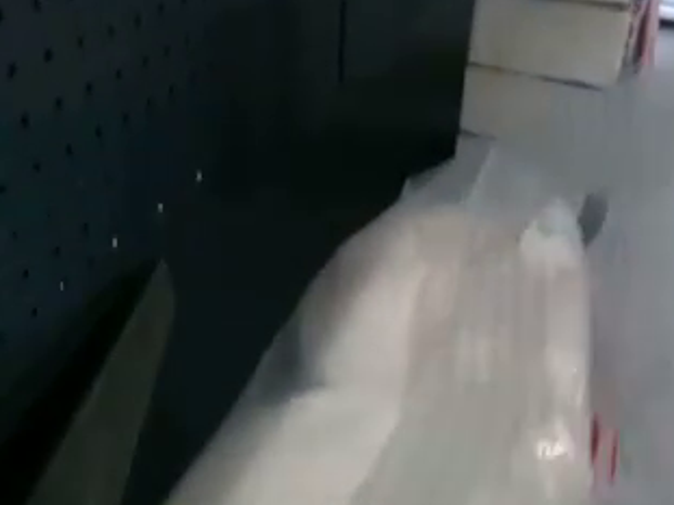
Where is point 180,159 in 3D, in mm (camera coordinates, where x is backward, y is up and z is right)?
(-470, 59, -98)

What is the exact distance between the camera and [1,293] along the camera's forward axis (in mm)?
354

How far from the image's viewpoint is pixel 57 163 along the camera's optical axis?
1.249ft

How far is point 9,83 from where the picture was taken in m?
0.348

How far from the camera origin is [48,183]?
376 mm

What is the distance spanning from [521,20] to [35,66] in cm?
29.1

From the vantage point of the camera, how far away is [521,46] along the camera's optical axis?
18.61 inches

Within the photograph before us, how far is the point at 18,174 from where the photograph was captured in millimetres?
358

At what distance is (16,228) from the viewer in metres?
0.359

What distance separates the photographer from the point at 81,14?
0.382 m

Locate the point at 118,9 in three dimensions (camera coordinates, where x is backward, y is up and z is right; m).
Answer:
(-0.405, 0.130, -0.116)

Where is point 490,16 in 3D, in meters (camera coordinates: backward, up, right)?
(-0.471, 0.155, 0.103)

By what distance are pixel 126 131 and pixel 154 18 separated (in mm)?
68

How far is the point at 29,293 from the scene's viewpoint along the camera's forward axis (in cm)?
36.9
